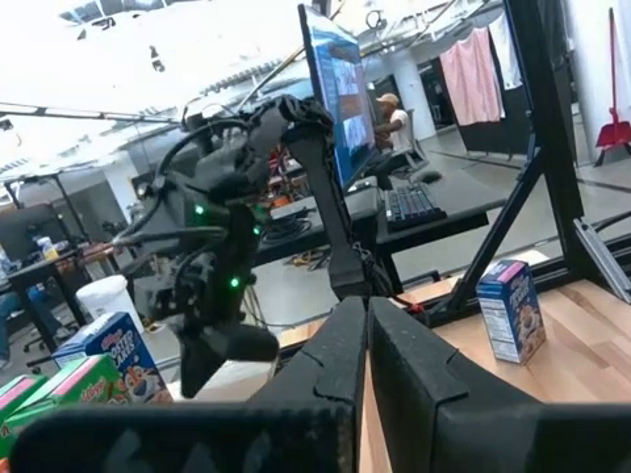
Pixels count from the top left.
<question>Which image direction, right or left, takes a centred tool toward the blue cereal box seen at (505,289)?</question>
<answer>Right.</answer>
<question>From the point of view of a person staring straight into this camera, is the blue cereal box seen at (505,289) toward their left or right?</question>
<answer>Left.</answer>
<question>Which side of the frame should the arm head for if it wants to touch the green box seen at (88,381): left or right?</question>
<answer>Left.</answer>
